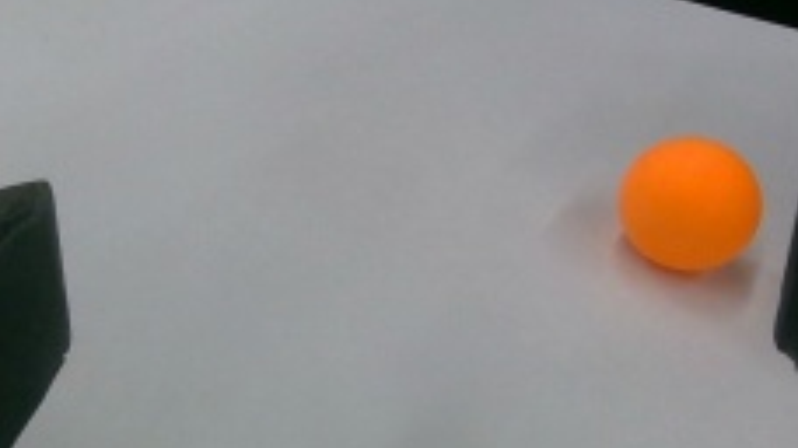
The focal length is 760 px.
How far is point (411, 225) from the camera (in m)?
0.248
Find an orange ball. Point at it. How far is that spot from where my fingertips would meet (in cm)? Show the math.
Where the fingertips would meet: pixel (408, 212), depth ≈ 11.4 cm
Orange ball: pixel (691, 187), depth ≈ 21.5 cm
Forward = object depth - fingertip depth = 21.5 - 11.4 = 10.1 cm
Right of the fingertips ≈ 8.9 cm
Down from the fingertips ≈ 0.0 cm
Total distance = sqrt(forward^2 + right^2 + down^2) = sqrt(10.1^2 + 8.9^2 + 0.0^2) = 13.5 cm
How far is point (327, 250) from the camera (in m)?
0.234
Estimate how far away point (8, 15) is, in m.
0.359
